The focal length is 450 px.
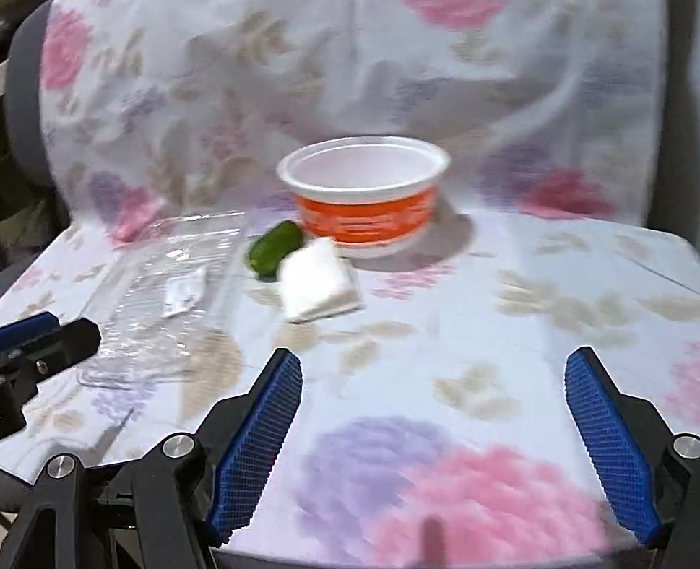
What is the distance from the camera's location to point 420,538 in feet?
0.588

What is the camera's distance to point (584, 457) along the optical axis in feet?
0.619

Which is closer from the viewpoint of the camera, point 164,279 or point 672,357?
point 672,357

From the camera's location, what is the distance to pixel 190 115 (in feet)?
1.413

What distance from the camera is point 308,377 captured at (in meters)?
0.276

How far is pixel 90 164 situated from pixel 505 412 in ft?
1.783

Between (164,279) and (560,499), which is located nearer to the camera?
(560,499)

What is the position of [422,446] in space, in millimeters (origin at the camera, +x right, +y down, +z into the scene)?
(35, 85, 221)

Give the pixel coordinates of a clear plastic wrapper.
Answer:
[166,292]

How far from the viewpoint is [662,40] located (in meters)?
0.293

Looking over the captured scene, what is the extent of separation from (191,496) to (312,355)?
0.218m

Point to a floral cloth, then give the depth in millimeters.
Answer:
(571,298), 290 millimeters

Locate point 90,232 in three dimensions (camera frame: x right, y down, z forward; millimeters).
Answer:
(-366, -61, 544)

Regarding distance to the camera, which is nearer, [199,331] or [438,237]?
[199,331]

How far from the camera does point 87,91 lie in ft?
1.459

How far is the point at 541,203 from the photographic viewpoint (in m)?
0.426

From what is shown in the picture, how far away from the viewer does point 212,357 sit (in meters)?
0.299

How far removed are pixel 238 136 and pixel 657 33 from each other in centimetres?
43.7

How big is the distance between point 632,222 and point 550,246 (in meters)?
0.135

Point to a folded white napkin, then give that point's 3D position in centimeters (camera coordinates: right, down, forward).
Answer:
(319,289), at (-2.2, 0.4, 32.1)
